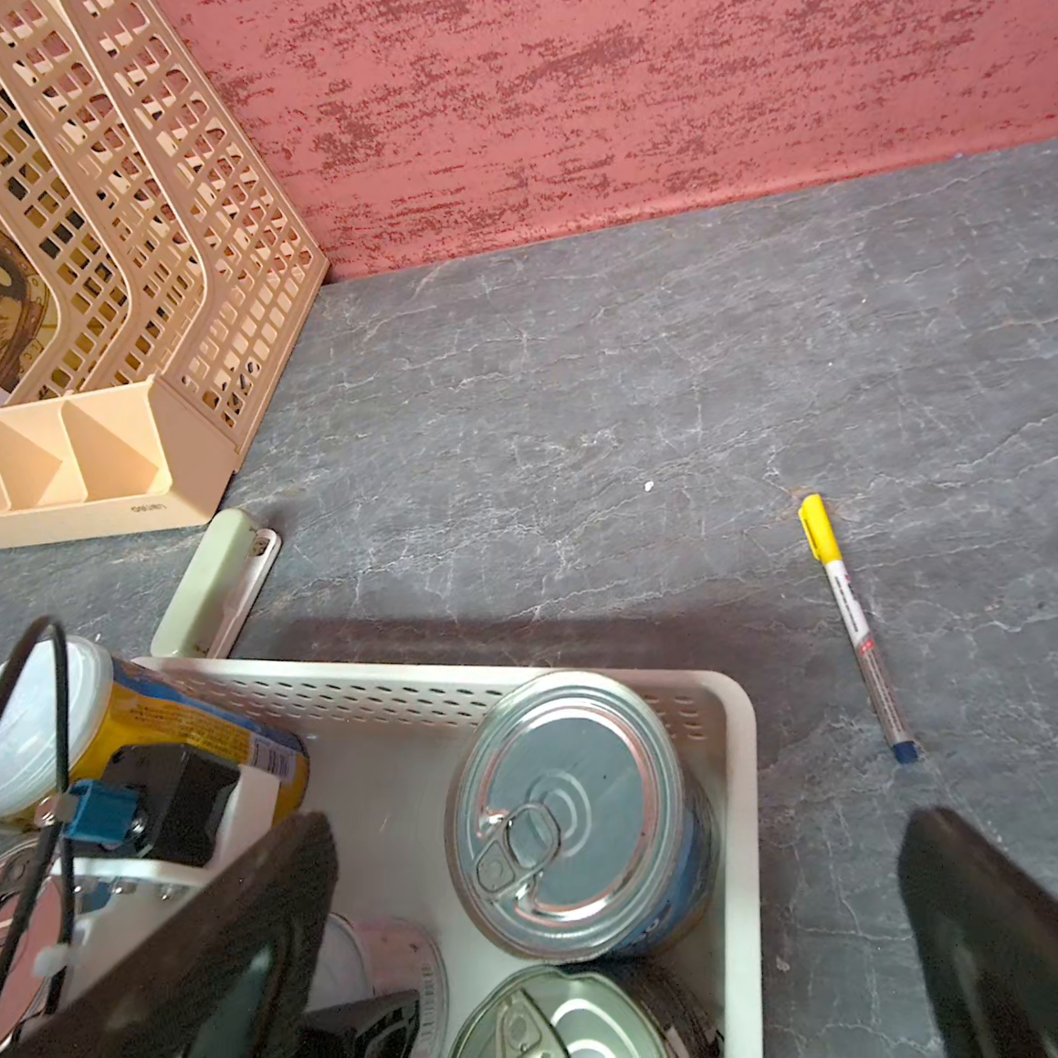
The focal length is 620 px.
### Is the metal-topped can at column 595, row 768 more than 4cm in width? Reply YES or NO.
YES.

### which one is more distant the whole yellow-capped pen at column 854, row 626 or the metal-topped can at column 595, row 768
The whole yellow-capped pen.

